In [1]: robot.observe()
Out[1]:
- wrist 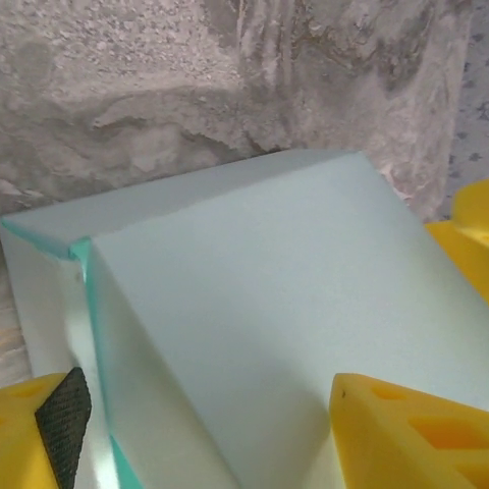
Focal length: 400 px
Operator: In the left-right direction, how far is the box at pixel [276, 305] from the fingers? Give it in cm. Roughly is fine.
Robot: right by 2 cm
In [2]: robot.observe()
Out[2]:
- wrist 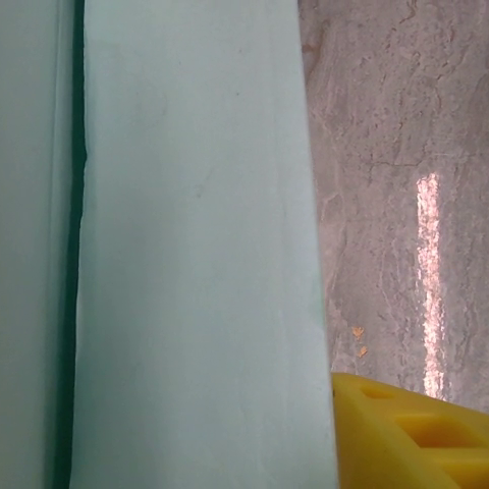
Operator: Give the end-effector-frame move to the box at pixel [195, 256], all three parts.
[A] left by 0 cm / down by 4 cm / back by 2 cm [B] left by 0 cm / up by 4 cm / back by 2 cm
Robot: [B]
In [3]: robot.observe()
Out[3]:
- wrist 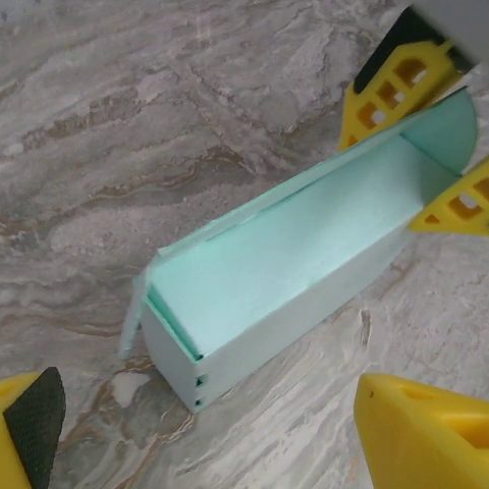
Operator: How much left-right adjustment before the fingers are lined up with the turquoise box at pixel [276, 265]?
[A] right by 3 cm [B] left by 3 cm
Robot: [A]
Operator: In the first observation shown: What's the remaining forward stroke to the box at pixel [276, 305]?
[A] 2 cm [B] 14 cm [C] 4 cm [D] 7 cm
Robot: [A]
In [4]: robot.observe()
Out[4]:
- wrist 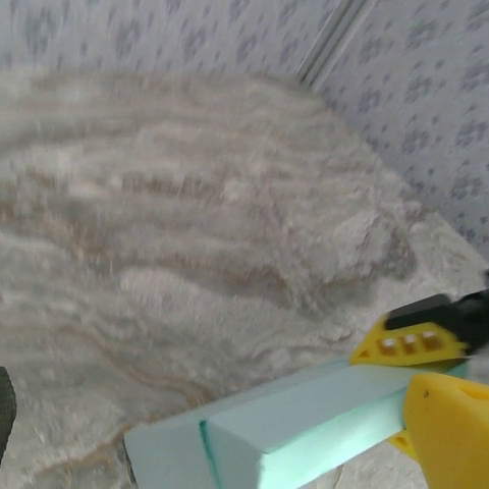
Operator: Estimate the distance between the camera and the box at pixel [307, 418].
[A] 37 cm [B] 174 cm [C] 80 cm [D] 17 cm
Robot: [D]
